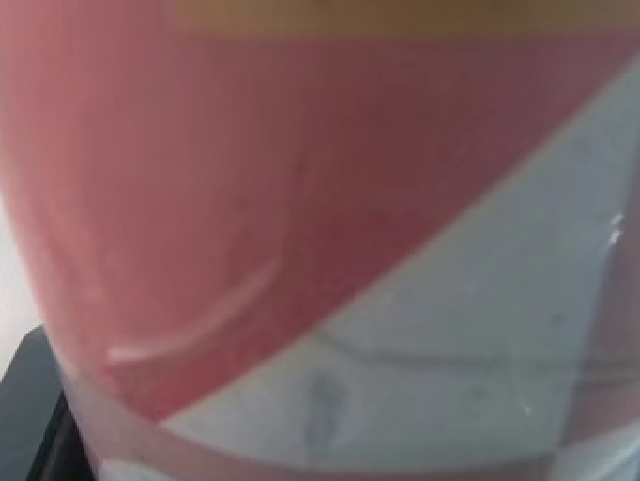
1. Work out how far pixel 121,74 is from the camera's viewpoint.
4.5 centimetres
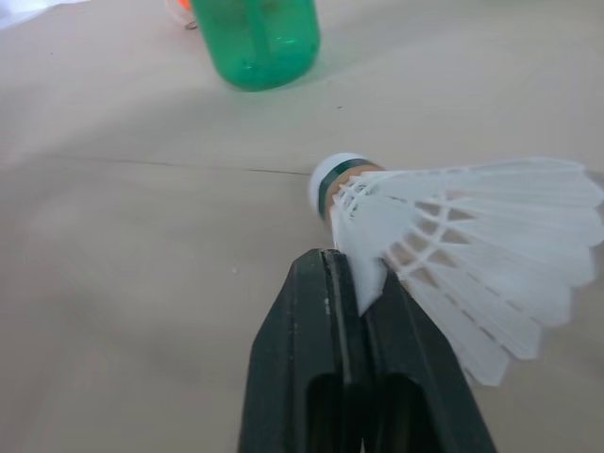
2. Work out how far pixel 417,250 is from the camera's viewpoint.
11.5 centimetres
